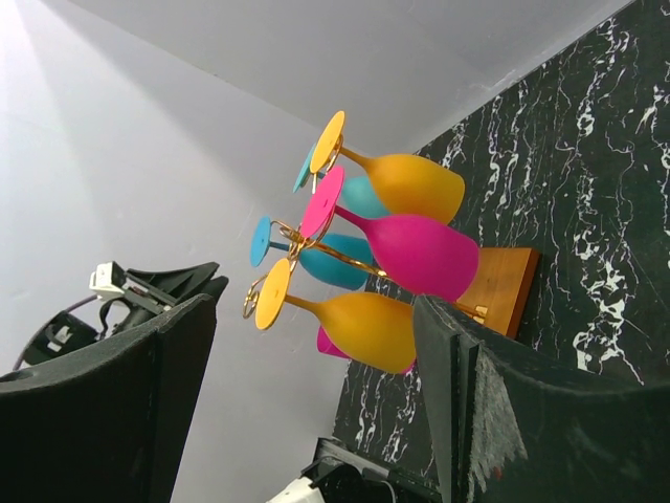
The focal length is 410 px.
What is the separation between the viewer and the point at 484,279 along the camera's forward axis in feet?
2.030

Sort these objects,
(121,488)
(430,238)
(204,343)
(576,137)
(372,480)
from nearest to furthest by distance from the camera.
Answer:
(121,488) → (204,343) → (430,238) → (576,137) → (372,480)

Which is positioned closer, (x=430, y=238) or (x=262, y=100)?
(x=430, y=238)

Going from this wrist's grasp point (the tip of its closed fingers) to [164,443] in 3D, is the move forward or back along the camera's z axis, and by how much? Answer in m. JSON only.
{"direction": "back", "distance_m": 0.048}

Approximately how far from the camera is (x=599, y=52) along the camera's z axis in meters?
0.603

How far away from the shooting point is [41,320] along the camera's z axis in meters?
0.752

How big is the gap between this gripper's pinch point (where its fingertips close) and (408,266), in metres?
0.262

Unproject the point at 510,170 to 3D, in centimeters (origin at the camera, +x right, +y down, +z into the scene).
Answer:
(29.3, -14.3, 68.9)

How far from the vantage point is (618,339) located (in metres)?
0.435

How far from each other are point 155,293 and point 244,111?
0.619 m

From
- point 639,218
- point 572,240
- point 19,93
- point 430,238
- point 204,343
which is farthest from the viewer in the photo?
point 19,93

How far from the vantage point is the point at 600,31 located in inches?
24.36

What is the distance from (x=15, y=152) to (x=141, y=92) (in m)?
0.275

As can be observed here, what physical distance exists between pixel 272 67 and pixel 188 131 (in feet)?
0.783

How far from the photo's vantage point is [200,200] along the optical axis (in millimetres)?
917

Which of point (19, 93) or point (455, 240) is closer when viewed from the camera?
point (455, 240)

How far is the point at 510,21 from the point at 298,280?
0.661m

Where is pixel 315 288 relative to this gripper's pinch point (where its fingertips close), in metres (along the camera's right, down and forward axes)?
(-0.041, 0.063, 0.845)

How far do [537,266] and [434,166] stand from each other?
0.223 m

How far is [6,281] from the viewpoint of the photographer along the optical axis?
29.12 inches

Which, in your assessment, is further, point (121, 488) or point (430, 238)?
point (430, 238)

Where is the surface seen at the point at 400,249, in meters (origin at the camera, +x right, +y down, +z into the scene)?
(0.062, -0.005, 0.394)

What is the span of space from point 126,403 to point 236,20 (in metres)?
0.917

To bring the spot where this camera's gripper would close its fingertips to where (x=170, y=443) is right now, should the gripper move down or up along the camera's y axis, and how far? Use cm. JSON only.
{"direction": "down", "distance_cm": 3.2}

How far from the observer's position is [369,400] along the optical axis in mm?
820

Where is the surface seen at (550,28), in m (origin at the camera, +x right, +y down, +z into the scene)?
(0.358, -0.378, 0.679)

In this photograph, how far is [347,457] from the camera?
815 mm
